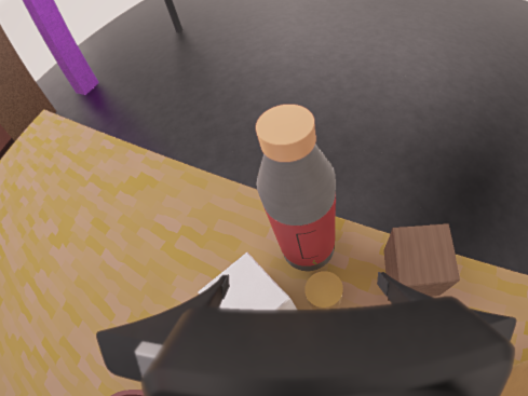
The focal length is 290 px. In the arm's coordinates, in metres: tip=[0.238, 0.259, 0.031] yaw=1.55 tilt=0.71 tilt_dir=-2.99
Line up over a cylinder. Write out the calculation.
Cylinder: pixel (324, 290)
Spot straight below the gripper: (315, 317)
Offset right in the image: about 0.009 m
Offset up in the image: about 0.017 m
Image right, in the arm's axes = (cos(yaw), sin(yaw)) = (cos(1.55), sin(1.55)) = (0.021, 1.000)
Image up, in the arm's axes = (-sin(yaw), cos(yaw)) = (-1.000, 0.021)
Move = offset right * image right + offset up * image up = 0.009 * (0.021, 1.000) + 0.017 * (-1.000, 0.021) = (-0.017, 0.009) m
Target = tip + move = (0.238, 0.259) + (-0.017, 0.009) = (0.221, 0.268) m
Length of the move = sqrt((-0.017)^2 + 0.009^2) = 0.019 m
Lined up already (within 0.02 m)? 0.019 < 0.02, so yes
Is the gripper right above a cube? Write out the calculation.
Cube: pixel (252, 288)
Spot straight below the gripper: (315, 317)
Offset right in the image: about -0.044 m
Offset up in the image: about 0.015 m
Image right, in the arm's axes = (cos(yaw), sin(yaw)) = (cos(1.55), sin(1.55)) = (0.021, 1.000)
Image up, in the arm's axes = (-sin(yaw), cos(yaw)) = (-1.000, 0.021)
Move = offset right * image right + offset up * image up = -0.044 * (0.021, 1.000) + 0.015 * (-1.000, 0.021) = (-0.016, -0.044) m
Target = tip + move = (0.238, 0.259) + (-0.016, -0.044) = (0.222, 0.215) m
Length of the move = sqrt((-0.016)^2 + (-0.044)^2) = 0.047 m
Lined up (within 0.02 m)? 0.047 >= 0.02, so no
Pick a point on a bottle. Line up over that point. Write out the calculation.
Bottle: pixel (297, 187)
Spot straight below the gripper: (315, 317)
Offset right in the image: about -0.002 m
Offset up in the image: about 0.051 m
Image right, in the arm's axes = (cos(yaw), sin(yaw)) = (cos(1.55), sin(1.55)) = (0.021, 1.000)
Image up, in the arm's axes = (-sin(yaw), cos(yaw)) = (-1.000, 0.021)
Move = offset right * image right + offset up * image up = -0.002 * (0.021, 1.000) + 0.051 * (-1.000, 0.021) = (-0.051, -0.001) m
Target = tip + move = (0.238, 0.259) + (-0.051, -0.001) = (0.187, 0.258) m
Length of the move = sqrt((-0.051)^2 + (-0.001)^2) = 0.051 m
Lined up already (within 0.02 m)? 0.051 >= 0.02, so no
